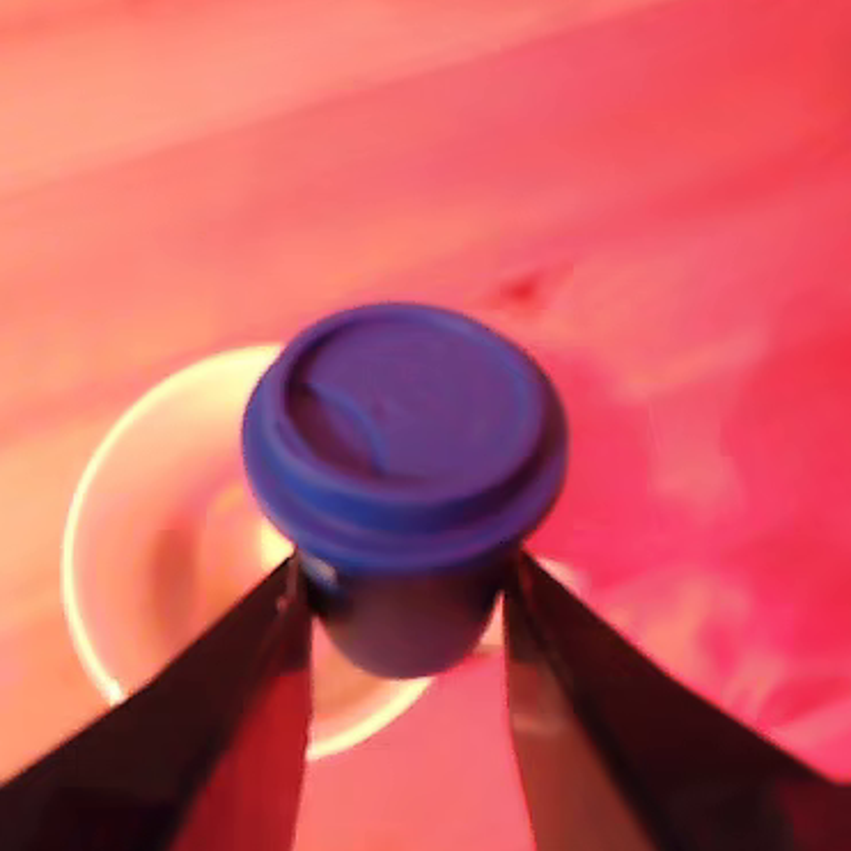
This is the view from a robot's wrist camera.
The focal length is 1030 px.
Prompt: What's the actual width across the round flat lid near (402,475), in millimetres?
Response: 30 millimetres, roughly.

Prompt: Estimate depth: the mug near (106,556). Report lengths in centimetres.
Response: Approximately 21.4 centimetres.

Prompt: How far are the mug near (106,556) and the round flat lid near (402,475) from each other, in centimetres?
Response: I'd say 13.9 centimetres.

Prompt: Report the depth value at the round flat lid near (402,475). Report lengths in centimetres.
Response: Maybe 9.0 centimetres.

